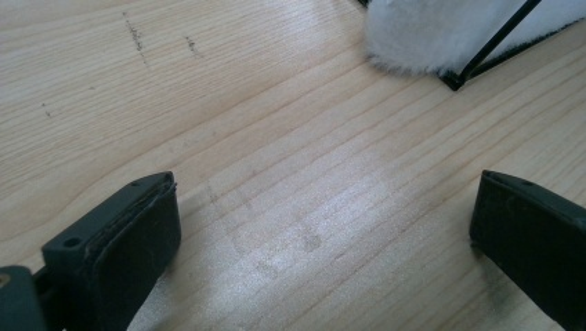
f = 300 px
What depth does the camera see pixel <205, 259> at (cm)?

approx. 9.9 cm

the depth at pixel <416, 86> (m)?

approx. 0.130 m

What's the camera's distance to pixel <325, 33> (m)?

approx. 0.143 m

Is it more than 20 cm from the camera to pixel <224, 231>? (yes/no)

no

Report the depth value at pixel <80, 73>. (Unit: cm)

approx. 13.2 cm

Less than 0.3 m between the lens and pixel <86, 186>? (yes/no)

yes

